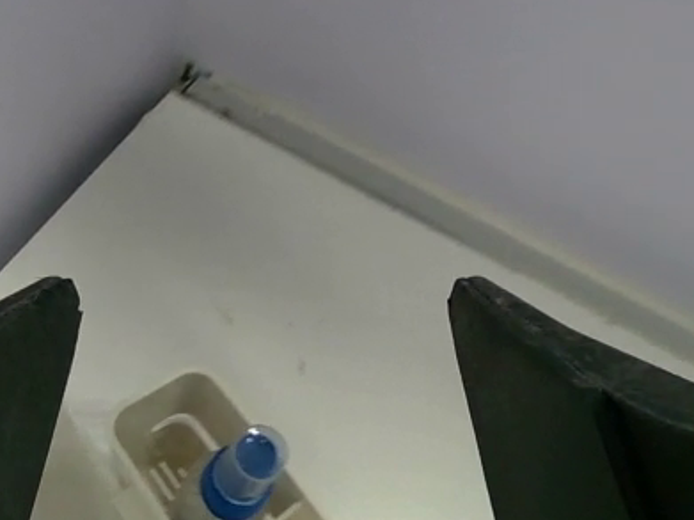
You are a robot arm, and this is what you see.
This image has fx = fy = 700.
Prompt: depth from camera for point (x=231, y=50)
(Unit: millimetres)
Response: 505 millimetres.

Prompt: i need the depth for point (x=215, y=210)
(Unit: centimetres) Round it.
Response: 45 centimetres.

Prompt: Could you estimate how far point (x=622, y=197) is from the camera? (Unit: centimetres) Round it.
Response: 46 centimetres.

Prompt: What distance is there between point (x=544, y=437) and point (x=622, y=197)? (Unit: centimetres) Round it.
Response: 39 centimetres.

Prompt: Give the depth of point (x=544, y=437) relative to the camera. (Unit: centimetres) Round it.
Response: 10 centimetres.

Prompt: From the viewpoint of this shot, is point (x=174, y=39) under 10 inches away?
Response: No.

